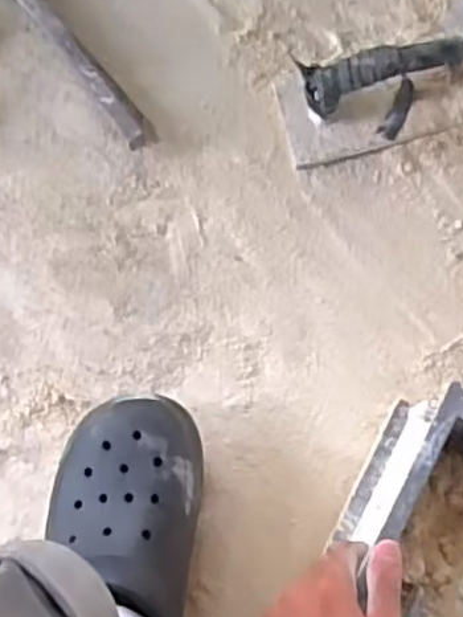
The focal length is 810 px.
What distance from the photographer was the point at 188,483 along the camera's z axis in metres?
0.591

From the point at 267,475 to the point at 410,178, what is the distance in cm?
29.0

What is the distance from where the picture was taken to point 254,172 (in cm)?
74.0

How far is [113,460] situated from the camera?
0.589 m

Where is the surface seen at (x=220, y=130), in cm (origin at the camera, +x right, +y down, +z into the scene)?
(-1.0, -15.5, 75.4)

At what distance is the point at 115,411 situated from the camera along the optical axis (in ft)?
1.962

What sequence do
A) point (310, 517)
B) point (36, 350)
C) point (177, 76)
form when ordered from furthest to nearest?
1. point (177, 76)
2. point (36, 350)
3. point (310, 517)

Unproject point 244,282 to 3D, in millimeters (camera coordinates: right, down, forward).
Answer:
(11, -20, 710)

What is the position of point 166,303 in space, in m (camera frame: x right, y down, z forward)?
(-0.057, -0.002, 0.706)

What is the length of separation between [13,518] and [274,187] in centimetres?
36.2

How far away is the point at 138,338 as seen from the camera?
694mm

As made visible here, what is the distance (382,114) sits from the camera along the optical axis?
2.399 ft

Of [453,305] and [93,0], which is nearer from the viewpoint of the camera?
[453,305]

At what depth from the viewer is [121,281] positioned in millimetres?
715

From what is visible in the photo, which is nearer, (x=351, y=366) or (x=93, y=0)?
(x=351, y=366)

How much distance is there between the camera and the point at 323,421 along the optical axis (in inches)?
26.08

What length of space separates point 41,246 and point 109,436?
210 mm

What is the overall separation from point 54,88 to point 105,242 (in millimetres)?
152

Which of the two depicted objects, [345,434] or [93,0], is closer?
[345,434]

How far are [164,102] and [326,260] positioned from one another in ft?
0.674

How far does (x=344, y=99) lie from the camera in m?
0.735

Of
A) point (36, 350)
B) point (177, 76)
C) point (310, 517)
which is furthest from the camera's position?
point (177, 76)

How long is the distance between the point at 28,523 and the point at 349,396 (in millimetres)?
286
